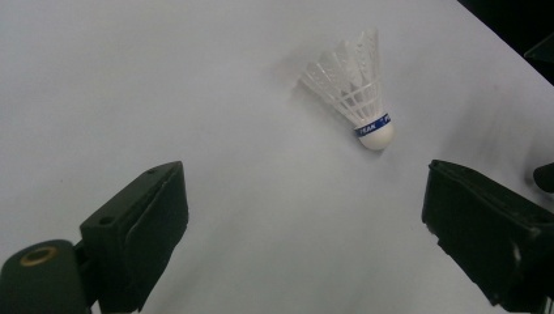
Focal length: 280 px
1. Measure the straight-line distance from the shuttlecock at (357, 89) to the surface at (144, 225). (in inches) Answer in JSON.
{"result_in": 6.3}
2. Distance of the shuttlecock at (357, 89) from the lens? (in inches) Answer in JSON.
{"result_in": 7.4}
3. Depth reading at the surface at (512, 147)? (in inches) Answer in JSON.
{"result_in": 10.7}
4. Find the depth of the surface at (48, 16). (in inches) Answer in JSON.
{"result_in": 7.0}
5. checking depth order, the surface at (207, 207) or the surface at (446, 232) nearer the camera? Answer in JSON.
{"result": "surface at (446, 232)"}
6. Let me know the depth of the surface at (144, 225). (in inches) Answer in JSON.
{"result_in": 2.7}
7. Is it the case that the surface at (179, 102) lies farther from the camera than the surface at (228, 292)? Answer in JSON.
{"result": true}
